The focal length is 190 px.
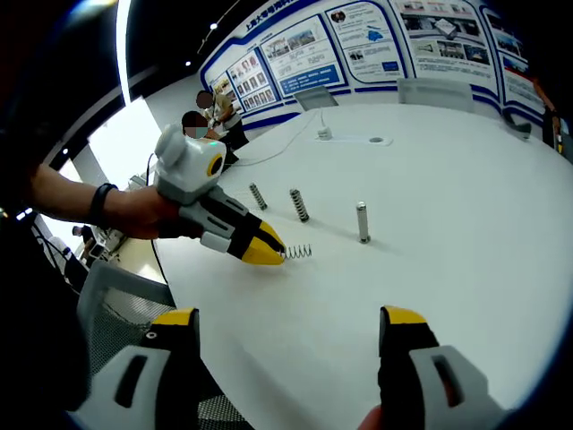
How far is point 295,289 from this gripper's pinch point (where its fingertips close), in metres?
0.094

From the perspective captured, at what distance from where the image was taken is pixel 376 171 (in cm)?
34.0

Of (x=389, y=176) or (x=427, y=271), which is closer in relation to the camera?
(x=427, y=271)

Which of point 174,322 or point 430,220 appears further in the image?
point 430,220

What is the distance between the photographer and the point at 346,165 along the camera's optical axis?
39.5 cm

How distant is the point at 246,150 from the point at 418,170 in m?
0.711

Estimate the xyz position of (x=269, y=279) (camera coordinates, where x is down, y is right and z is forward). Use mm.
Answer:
(77, -28, 242)

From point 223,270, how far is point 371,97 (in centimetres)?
232.8

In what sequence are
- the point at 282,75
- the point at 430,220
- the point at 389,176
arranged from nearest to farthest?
the point at 430,220 → the point at 389,176 → the point at 282,75

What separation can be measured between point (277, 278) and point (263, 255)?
0.050 meters

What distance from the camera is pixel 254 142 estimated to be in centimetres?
87.3

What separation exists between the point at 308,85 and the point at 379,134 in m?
2.278

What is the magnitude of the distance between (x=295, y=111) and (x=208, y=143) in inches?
115.90

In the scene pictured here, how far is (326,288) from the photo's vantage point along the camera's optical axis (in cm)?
20.4

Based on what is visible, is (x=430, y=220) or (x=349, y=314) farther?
(x=430, y=220)

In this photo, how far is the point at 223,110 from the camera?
77.66 inches

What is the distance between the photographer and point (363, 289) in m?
0.186

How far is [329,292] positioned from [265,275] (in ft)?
0.303

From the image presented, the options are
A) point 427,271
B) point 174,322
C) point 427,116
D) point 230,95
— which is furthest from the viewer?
point 230,95

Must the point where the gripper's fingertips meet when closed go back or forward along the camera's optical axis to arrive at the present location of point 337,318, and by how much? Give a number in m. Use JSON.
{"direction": "forward", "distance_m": 0.047}

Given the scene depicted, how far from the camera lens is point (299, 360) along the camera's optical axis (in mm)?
150

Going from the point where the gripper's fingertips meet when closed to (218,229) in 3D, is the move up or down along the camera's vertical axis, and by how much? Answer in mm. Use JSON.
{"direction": "up", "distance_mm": 53}

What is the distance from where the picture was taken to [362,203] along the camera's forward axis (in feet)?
0.660

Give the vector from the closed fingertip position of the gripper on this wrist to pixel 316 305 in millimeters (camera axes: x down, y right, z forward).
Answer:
(30, 25, 67)

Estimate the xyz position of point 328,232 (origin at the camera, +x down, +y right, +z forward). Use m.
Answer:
(0.016, 0.055, 0.269)

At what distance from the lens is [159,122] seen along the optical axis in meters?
3.098

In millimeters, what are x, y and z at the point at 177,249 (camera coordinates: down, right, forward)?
(66, -267, 389)
